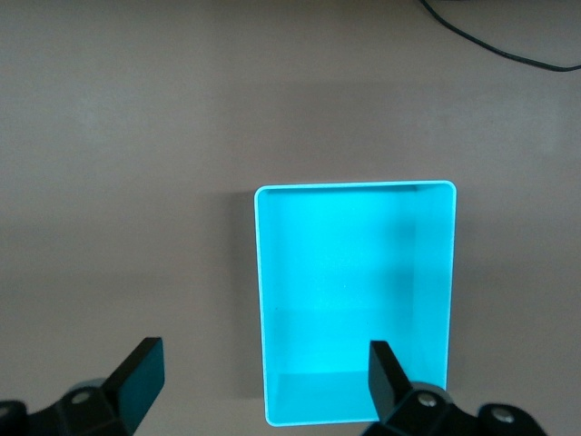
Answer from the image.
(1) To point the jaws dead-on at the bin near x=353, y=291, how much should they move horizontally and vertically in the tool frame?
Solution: 10.7 centimeters right, then 9.3 centimeters down
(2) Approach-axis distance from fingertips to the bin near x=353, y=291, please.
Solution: approximately 36.5 centimeters
